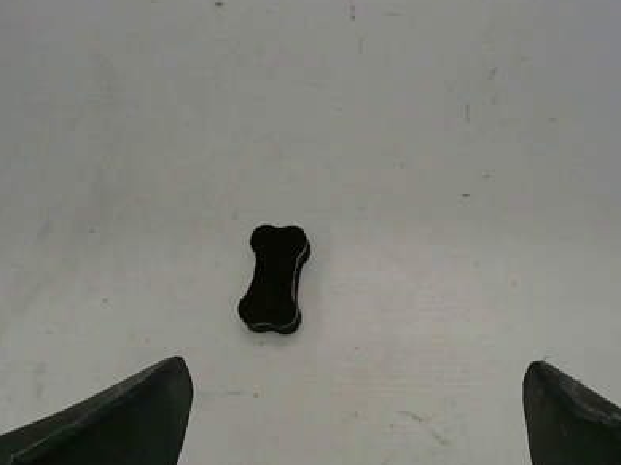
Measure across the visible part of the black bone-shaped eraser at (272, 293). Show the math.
True size ≈ 7.1 cm
Endpoints: (267, 330), (281, 227)
Apparent size = √((281 - 267)² + (330 - 227)²) = 104 px
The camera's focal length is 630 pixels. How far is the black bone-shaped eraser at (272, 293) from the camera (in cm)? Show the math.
Depth = focal length × true size / apparent size = 630 × 7.1 / 104 = 43.0 cm
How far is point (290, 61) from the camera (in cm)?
49.1
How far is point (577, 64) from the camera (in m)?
0.479
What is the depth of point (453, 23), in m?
0.496
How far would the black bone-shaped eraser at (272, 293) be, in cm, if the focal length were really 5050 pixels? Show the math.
Depth = focal length × true size / apparent size = 5050 × 7.1 / 104 = 344.8 cm
